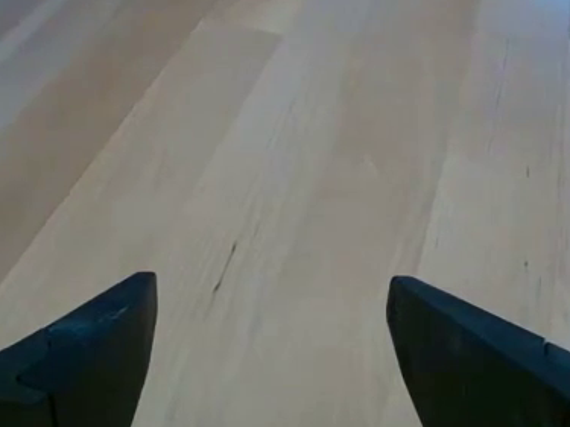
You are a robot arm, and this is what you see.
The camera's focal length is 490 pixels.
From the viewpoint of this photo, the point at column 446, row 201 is 8.3 inches away.
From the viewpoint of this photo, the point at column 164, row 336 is 6.5 inches away.
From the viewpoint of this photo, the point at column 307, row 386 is 6.4 inches away.
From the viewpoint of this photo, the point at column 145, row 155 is 8.3 inches away.
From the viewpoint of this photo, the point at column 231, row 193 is 8.0 inches away.
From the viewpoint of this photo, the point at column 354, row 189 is 8.3 inches away.
